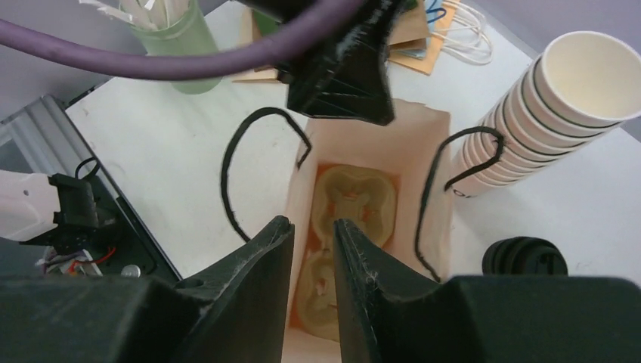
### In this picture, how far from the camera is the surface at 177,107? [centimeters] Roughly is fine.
58

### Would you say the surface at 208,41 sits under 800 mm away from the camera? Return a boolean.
true

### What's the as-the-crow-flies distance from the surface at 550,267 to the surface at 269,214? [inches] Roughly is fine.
16

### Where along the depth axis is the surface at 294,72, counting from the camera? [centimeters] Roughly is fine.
20

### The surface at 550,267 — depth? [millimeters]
422

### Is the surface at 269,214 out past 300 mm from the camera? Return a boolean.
true

